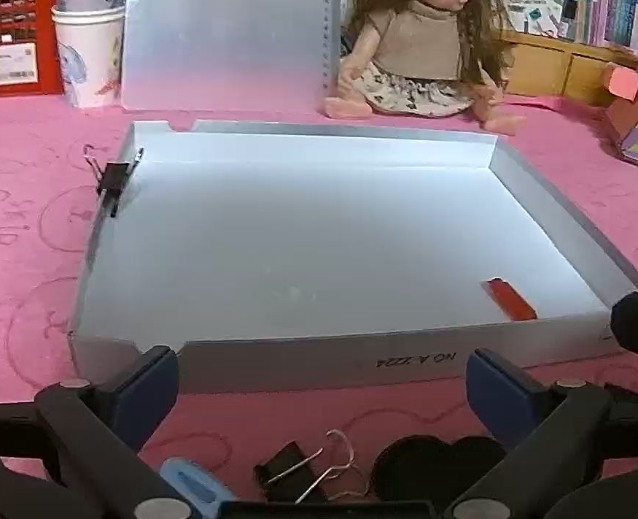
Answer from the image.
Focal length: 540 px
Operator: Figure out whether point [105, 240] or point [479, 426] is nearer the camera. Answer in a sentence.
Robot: Point [479, 426] is nearer.
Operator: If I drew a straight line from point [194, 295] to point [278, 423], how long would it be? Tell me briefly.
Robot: roughly 9.0 centimeters
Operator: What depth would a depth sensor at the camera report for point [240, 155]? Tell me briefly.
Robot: About 40.8 centimeters.
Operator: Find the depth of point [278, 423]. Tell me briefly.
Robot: Roughly 22.5 centimeters.
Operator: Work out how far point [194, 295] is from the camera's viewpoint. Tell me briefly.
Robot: 28.2 centimeters from the camera.
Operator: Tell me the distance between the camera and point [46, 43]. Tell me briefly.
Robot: About 49.1 centimeters.
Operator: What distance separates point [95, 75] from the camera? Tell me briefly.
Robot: Close to 48.1 centimeters.
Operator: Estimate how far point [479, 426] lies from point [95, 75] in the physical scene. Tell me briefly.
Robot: approx 46.0 centimeters
